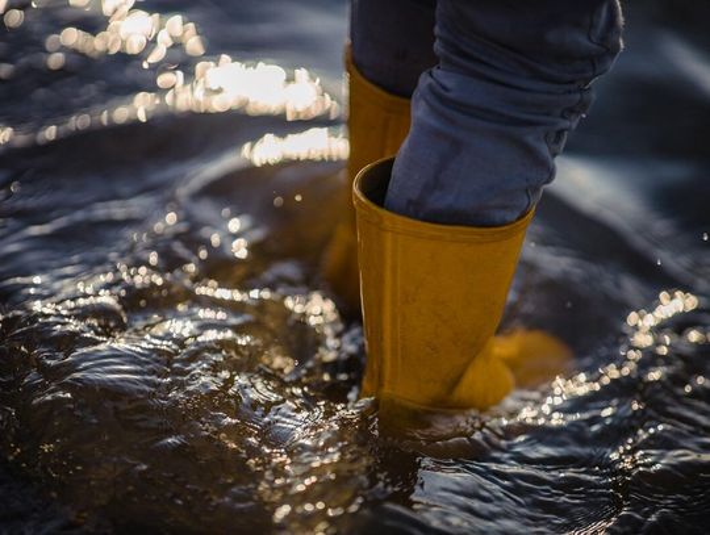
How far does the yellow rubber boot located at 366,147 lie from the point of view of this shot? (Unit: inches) About 48.2in.
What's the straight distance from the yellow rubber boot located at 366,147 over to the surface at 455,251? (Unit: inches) About 9.0in.
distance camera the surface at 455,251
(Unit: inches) About 40.4in.
